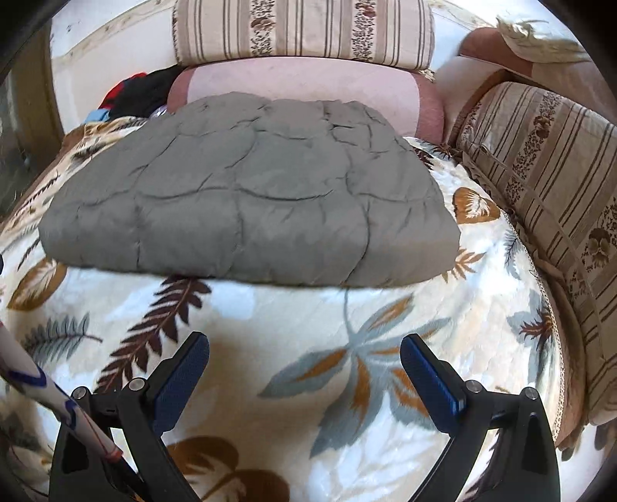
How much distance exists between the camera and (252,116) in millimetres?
242

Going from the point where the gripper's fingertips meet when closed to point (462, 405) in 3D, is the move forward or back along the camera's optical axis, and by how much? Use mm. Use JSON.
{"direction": "back", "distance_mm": 74}

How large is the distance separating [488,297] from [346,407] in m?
0.211

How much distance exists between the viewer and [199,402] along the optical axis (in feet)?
0.487

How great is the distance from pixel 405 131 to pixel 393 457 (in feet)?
2.220

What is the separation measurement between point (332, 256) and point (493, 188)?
1.607 ft

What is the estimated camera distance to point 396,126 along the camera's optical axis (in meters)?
0.515

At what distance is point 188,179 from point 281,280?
0.122m

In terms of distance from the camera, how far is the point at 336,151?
22.5cm

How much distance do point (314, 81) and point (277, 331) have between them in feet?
1.934

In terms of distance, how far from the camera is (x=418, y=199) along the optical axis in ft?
0.630

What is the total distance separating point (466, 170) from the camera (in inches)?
17.12

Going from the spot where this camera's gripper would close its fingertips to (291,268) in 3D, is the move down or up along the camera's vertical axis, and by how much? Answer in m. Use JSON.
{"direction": "up", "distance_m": 0.035}

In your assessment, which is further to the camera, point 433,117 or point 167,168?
point 433,117

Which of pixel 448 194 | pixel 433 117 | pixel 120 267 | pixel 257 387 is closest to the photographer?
pixel 257 387

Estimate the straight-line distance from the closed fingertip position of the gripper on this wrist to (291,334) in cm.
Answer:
7.3

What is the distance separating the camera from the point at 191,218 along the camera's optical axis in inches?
6.70

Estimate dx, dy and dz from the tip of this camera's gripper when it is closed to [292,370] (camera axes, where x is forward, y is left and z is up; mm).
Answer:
(48, 11, -46)

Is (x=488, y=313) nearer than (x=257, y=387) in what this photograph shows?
No

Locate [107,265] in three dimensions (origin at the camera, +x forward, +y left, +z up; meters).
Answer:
(0.193, 0.215, 0.001)

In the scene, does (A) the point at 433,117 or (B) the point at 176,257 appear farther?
(A) the point at 433,117

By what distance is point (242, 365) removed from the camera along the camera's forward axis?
17.5 centimetres

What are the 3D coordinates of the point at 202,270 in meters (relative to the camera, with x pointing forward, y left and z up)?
(0.197, 0.091, -0.003)

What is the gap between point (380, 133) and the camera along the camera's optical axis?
10.69 inches

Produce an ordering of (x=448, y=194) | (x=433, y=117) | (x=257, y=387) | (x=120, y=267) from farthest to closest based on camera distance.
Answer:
1. (x=433, y=117)
2. (x=448, y=194)
3. (x=120, y=267)
4. (x=257, y=387)

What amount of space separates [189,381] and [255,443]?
0.098 metres

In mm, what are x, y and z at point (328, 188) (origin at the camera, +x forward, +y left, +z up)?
(191, -20, 65)
